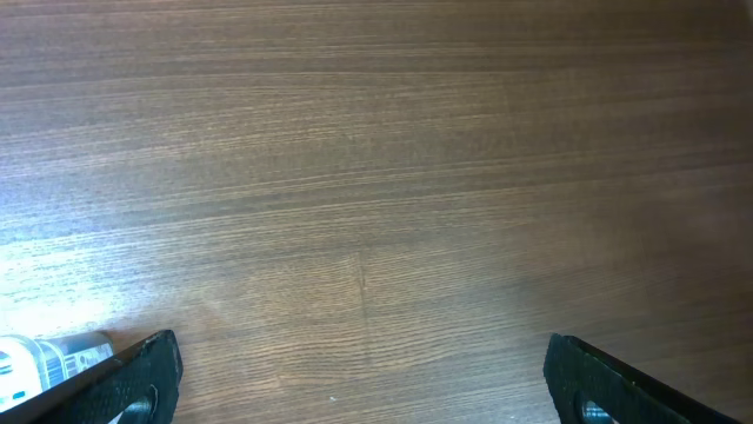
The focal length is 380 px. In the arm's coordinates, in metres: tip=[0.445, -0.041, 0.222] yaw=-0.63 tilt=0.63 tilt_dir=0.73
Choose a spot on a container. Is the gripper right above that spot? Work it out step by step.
Container: pixel (40, 363)
Spot straight below the gripper: (332, 302)
Error right in the picture ≈ -0.178 m
Error up in the picture ≈ -0.033 m
Picture right, in the arm's axes = (cos(yaw), sin(yaw)) = (cos(-0.63), sin(-0.63)) = (0.808, -0.589)
Picture up, in the arm's axes = (-sin(yaw), cos(yaw)) = (0.589, 0.808)
Move = error right × picture right + error up × picture up = -0.178 × (0.808, -0.589) + (-0.033) × (0.589, 0.808) = (-0.163, 0.078) m
New position = tip + move = (0.445, -0.041) + (-0.163, 0.078) = (0.282, 0.037) m
Length of the move = √((-0.163)² + 0.078²) = 0.181 m
Lined up (within 0.02 m)? 0.181 ≥ 0.02, so no
